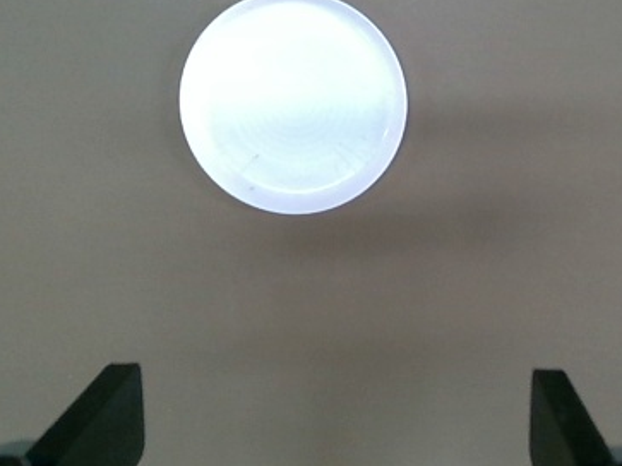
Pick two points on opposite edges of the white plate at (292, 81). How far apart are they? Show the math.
True span ≈ 18.5 cm
Opposite edges: (180, 101), (406, 101)
Apparent span = 406 - 180 = 226 px
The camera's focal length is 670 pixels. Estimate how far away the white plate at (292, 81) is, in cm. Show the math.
Depth = focal length * true span / apparent span = 670 * 18.5 / 226 = 54.8 cm
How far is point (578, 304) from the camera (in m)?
0.605
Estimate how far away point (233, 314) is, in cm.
59.1
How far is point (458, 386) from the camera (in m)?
0.614
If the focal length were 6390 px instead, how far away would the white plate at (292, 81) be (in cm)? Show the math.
Depth = focal length * true span / apparent span = 6390 * 18.5 / 226 = 523.1 cm
